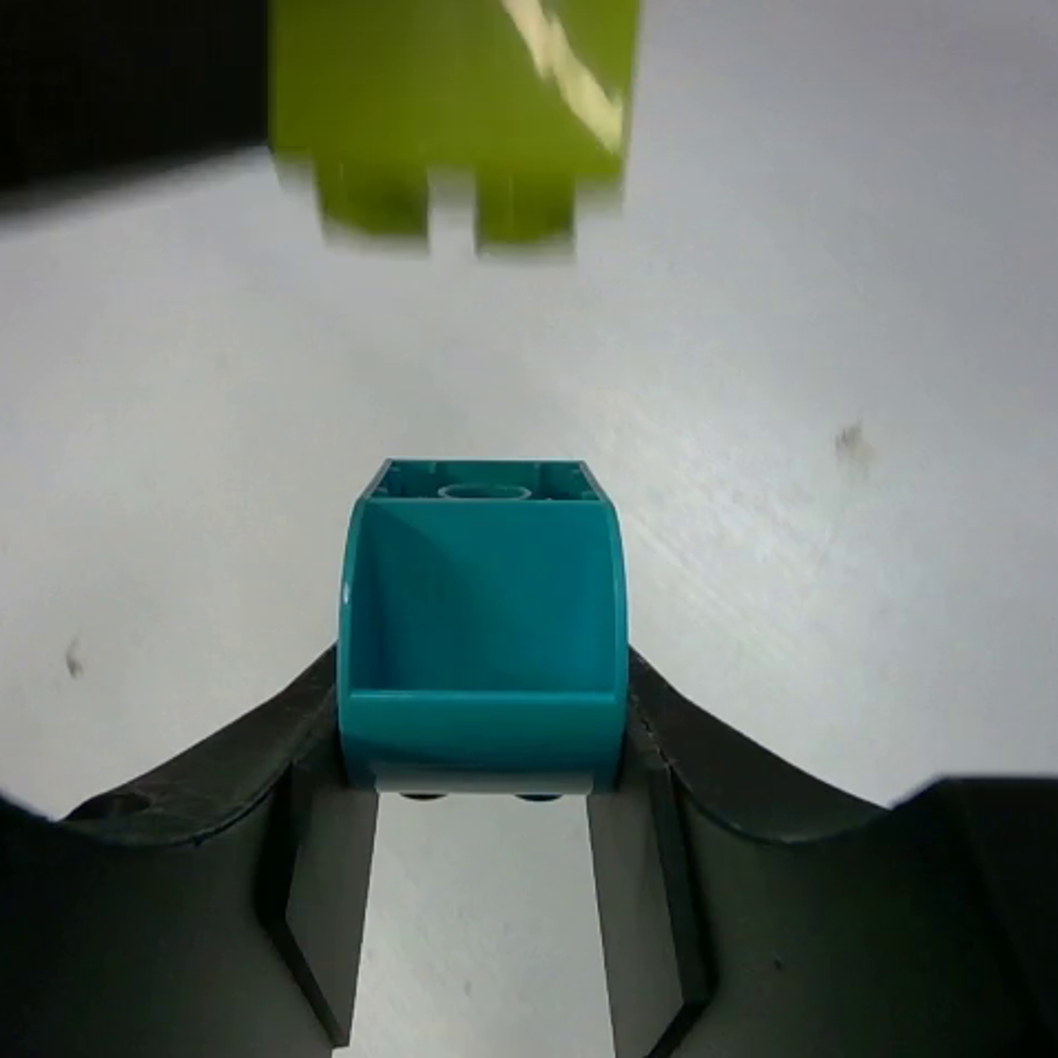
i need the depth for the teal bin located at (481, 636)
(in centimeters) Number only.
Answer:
10.5
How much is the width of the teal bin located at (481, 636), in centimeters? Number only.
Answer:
3.3
